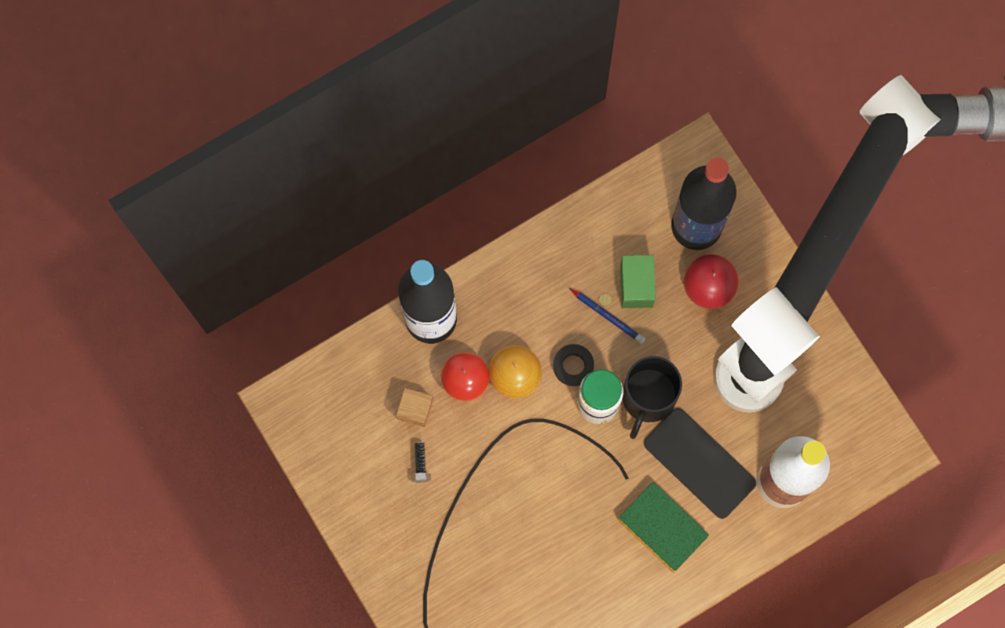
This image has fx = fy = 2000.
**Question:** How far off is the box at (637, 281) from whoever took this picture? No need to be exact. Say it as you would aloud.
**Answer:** Two hundred eighty-eight centimetres.

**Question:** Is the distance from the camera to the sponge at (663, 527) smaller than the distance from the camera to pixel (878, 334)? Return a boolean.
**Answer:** True

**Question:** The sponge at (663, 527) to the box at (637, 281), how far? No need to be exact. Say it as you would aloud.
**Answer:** Thirty-five centimetres.

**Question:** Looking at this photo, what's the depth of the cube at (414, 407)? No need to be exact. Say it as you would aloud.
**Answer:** Two hundred eighty-six centimetres.

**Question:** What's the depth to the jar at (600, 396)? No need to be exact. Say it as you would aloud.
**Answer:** Two hundred seventy-eight centimetres.

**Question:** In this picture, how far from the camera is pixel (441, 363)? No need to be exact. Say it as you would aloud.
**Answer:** Two hundred ninety-one centimetres.

